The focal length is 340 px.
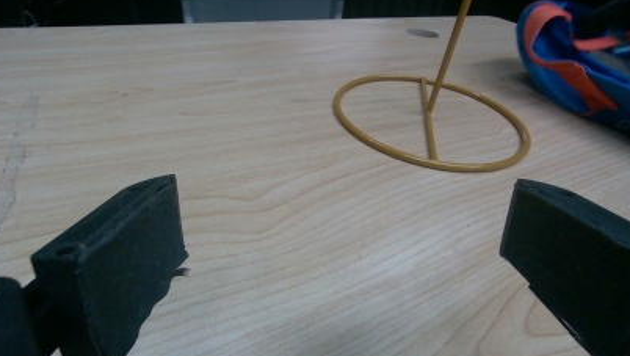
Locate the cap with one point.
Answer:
(580, 61)

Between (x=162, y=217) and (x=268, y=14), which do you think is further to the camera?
(x=268, y=14)

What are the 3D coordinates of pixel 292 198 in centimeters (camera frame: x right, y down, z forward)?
(-1.3, 1.2, 19.5)

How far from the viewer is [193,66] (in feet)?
1.095

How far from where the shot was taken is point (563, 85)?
32.7cm

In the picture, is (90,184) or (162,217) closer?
(162,217)

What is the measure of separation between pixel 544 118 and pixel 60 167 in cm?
38.3

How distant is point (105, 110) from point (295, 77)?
168 mm

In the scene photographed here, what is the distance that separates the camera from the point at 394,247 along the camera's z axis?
17.3 centimetres

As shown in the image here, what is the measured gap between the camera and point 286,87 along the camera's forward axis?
1.036ft

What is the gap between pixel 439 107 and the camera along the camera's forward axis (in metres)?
0.310

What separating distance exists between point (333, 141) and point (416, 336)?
145 mm

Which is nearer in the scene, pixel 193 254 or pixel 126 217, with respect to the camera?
pixel 126 217

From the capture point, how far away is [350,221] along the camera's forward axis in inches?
7.25

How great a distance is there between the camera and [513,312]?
14.9 cm

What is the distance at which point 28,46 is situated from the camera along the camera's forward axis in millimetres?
340

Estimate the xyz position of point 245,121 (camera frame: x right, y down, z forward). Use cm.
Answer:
(-5.3, -4.3, 25.9)

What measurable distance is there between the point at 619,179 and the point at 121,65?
1.392 feet
